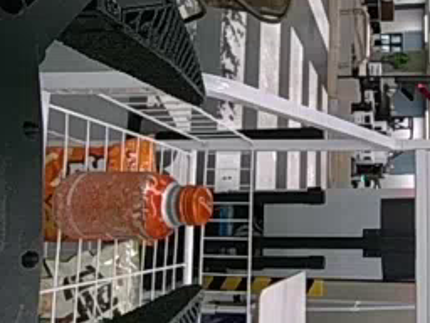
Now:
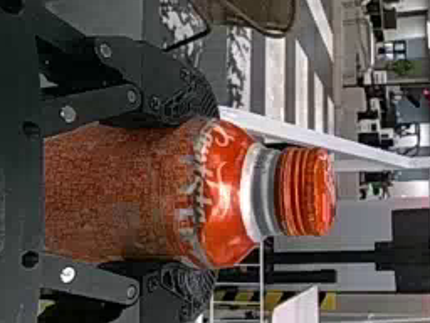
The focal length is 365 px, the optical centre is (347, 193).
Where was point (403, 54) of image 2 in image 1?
[400, 47]
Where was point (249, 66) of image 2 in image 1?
[243, 52]
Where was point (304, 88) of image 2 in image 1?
[299, 76]
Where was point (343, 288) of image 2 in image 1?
[330, 275]
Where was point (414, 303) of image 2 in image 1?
[400, 292]
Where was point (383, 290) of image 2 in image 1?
[370, 278]
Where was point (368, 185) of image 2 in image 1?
[360, 178]
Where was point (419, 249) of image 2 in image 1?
[406, 237]
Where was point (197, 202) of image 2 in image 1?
moved
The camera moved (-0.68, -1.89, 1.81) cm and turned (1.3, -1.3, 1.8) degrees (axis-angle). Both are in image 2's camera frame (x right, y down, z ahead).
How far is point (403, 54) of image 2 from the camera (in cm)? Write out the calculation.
Match in image 1: (400, 47)
Lens distortion: small
Without the rotation = (400, 47) rotated by (-1.3, 1.3, -1.8) degrees = (404, 54)
Disparity in x = 404 − 403 = 1 px, too small to triangulate
Estimated depth ≈ 791.9 cm
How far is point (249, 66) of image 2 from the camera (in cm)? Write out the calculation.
Match in image 1: (243, 52)
Lens distortion: small
Without the rotation = (243, 52) rotated by (-1.3, 1.3, -1.8) degrees = (249, 65)
Disparity in y = 65 − 66 = -1 px, too small to triangulate
Estimated depth ≈ 289.1 cm
